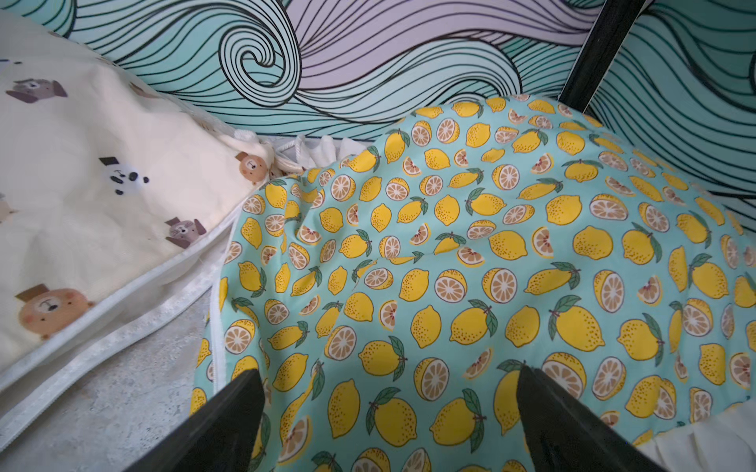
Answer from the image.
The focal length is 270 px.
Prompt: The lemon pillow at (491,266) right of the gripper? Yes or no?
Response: Yes.

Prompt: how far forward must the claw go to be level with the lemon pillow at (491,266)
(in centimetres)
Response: 8.3

